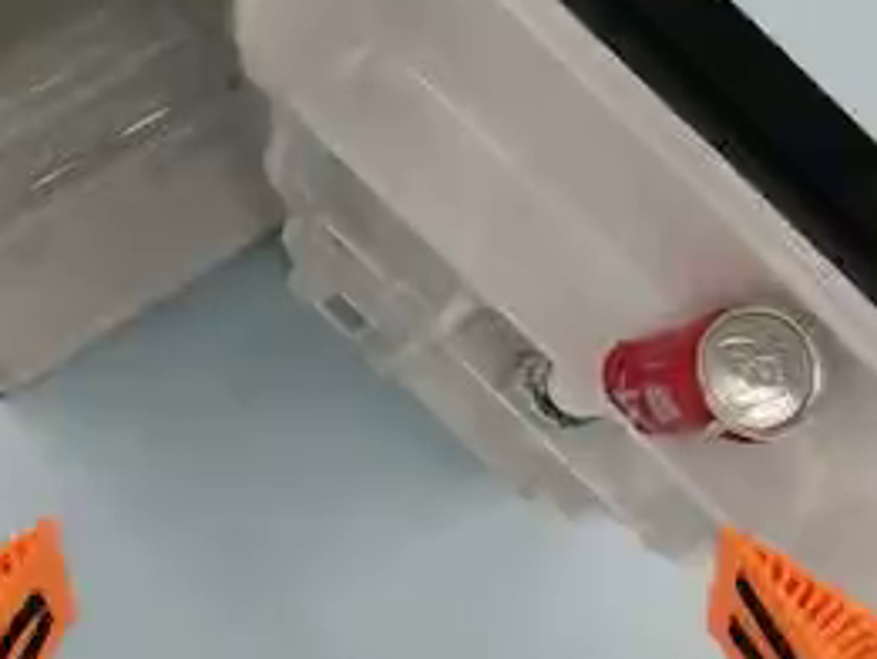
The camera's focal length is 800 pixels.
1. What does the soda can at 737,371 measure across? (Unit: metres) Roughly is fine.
0.05 metres.
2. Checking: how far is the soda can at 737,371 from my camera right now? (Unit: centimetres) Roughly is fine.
32 centimetres.
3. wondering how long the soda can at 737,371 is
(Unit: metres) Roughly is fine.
0.09 metres.
